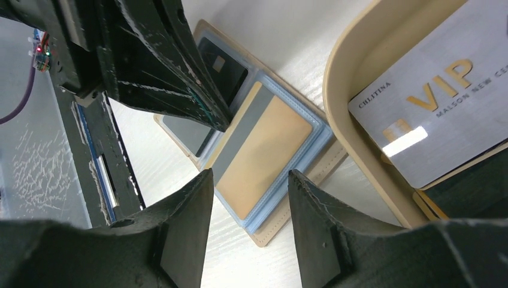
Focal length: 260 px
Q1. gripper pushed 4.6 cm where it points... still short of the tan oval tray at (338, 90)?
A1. no

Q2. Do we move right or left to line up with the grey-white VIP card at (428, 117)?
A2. right

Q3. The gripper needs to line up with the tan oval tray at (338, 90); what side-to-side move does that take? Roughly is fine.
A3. 4 cm to the right

